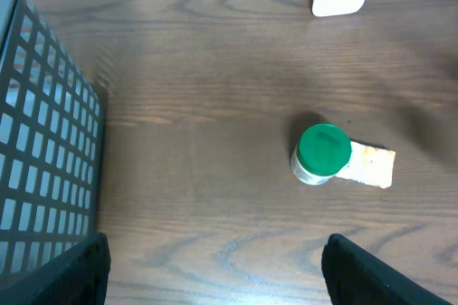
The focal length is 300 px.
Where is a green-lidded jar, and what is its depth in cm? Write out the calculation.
Position in the image: (321, 155)
Endpoints: (302, 136), (338, 172)
Apparent size = √((338 - 302)² + (172 - 136)²) = 51 px
True size ≈ 6.2 cm
Depth = focal length · true size / apparent size = 300 · 6.2 / 51 = 36.5 cm
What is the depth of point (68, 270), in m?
0.073
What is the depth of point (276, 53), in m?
0.518
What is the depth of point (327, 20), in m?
0.530
